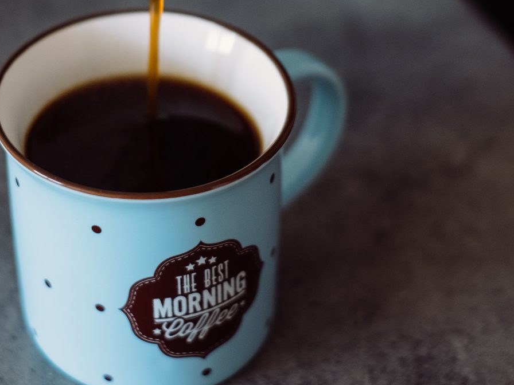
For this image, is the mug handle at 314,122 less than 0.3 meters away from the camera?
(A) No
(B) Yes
(A)
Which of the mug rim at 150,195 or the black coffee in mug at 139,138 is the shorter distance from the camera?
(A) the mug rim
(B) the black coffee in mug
(A)
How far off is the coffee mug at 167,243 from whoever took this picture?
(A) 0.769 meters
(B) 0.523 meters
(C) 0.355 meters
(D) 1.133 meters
(C)
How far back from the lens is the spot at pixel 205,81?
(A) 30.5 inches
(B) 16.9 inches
(B)
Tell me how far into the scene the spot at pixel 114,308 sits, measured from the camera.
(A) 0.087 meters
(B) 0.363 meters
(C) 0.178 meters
(B)
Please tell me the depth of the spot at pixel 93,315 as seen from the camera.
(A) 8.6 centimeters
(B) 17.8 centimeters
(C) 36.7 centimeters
(C)
